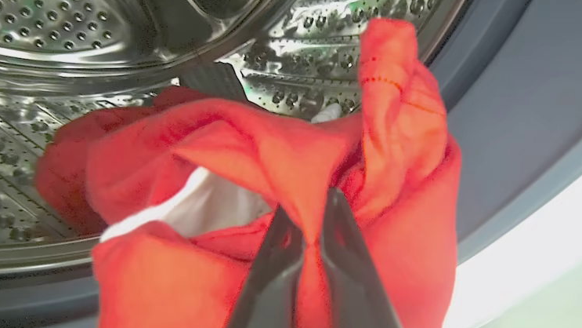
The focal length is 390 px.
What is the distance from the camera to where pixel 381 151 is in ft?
0.370

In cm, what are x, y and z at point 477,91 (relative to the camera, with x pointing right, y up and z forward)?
(8.7, 3.4, 17.4)

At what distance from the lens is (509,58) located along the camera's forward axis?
0.518ft

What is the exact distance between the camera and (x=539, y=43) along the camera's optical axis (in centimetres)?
14.5

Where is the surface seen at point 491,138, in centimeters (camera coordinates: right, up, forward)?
(8.9, 1.1, 16.5)

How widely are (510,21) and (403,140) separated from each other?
9.3 centimetres

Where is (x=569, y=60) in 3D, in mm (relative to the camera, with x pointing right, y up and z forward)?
(102, 38, 134)

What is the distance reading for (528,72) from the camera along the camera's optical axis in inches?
5.88

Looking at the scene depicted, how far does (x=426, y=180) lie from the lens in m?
0.118

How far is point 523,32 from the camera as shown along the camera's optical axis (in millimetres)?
152

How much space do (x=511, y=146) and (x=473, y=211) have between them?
34mm

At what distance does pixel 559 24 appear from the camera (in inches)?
5.42

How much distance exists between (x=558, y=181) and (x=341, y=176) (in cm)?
9.5

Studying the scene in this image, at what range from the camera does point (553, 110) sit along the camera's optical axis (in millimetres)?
139

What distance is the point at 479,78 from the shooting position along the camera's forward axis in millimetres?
174

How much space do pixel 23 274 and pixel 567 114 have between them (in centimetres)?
24.3
